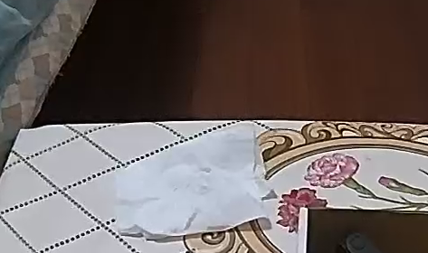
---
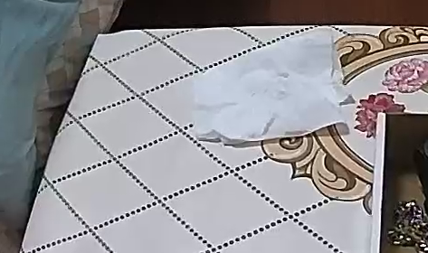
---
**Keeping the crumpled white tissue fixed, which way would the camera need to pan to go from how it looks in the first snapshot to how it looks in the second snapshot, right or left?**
Left.

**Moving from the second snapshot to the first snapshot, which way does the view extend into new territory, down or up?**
Up.

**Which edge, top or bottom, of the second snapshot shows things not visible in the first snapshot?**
Bottom.

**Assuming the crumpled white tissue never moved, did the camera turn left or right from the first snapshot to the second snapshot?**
Left.

